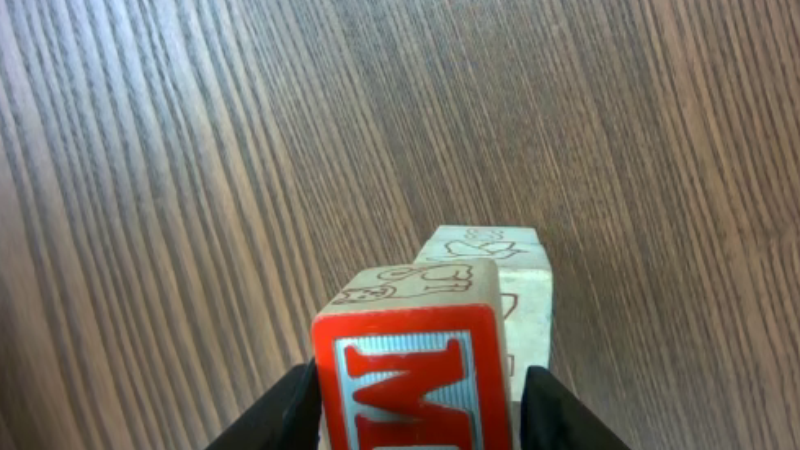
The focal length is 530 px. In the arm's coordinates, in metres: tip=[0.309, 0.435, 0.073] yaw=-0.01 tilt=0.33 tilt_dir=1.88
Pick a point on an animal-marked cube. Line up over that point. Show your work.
Animal-marked cube: pixel (410, 343)
Going straight down, the gripper lands at: (420, 391)
Error right in the picture ≈ -0.001 m
Error up in the picture ≈ 0.012 m
Picture right, in the arm's axes = (cos(yaw), sin(yaw)) = (cos(-0.01), sin(-0.01)) = (1.000, -0.010)
Picture up, in the arm's axes = (-sin(yaw), cos(yaw)) = (0.010, 1.000)
Move = error right × picture right + error up × picture up = -0.001 × (1.000, -0.010) + 0.012 × (0.010, 1.000) = (-0.001, 0.012) m
Goal = tip + move = (0.309, 0.435) + (-0.001, 0.012) = (0.308, 0.447) m
Distance to move = √((-0.001)² + 0.012²) = 0.012 m
Lined up before the move (within 0.02 m)? 0.012 < 0.02, so yes
